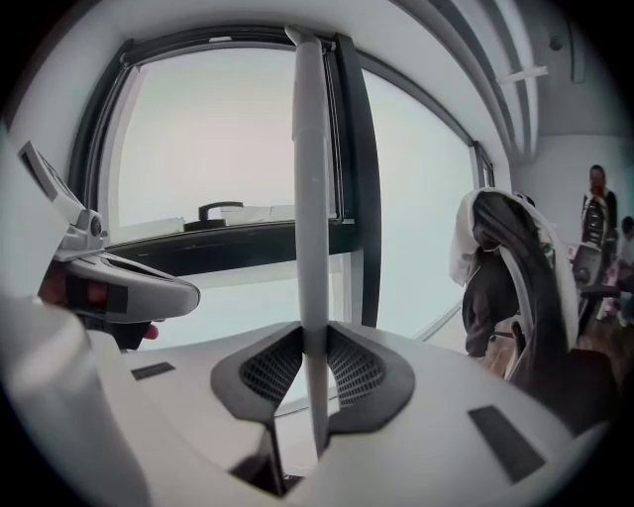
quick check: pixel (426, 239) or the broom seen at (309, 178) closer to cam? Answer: The broom seen at (309, 178).
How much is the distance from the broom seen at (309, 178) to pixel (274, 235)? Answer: About 30.3 cm.
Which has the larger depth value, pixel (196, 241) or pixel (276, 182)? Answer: Pixel (276, 182).
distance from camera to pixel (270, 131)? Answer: About 38.1 cm.
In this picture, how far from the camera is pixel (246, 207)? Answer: About 39.0 cm.
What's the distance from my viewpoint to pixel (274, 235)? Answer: About 36.9 cm.
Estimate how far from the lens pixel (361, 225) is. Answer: About 41.8 cm.
